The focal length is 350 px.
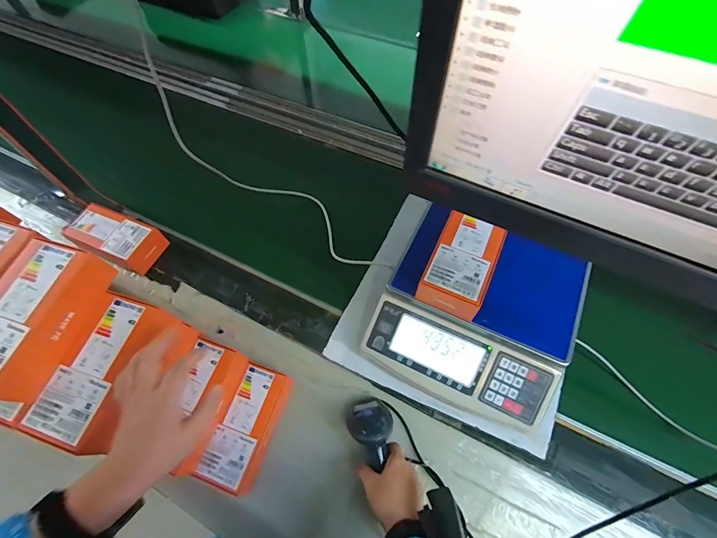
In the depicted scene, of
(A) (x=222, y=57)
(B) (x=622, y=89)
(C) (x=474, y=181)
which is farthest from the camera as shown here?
(A) (x=222, y=57)

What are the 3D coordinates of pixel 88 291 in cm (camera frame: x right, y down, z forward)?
(-34.3, 2.9, 44.0)

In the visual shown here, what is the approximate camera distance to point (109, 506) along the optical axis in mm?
315

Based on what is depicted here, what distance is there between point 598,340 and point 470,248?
297 millimetres

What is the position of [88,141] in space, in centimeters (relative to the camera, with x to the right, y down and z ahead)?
(-102.5, -48.3, 131.2)

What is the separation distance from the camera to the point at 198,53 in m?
1.44

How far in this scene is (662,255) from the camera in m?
0.20

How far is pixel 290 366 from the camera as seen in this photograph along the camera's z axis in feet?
2.07

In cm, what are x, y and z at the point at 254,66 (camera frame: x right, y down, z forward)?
(-45.6, -88.8, 152.5)

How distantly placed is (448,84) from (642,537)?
68.0 centimetres

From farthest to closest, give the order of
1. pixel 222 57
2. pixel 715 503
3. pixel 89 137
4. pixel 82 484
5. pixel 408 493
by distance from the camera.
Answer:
pixel 222 57 > pixel 89 137 > pixel 715 503 > pixel 408 493 > pixel 82 484

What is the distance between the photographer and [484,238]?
533mm

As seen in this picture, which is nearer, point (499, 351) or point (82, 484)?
point (82, 484)

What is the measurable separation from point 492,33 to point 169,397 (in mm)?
399

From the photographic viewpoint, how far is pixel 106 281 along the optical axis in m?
0.46

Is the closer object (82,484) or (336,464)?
(82,484)

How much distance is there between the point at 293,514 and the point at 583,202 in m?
0.53

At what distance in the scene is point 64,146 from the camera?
1267 mm

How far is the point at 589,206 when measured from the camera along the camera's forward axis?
204 millimetres

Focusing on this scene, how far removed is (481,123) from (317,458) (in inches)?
21.09

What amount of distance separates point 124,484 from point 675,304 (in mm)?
739

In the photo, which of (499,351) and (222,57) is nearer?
(499,351)

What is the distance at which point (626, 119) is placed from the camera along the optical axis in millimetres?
150
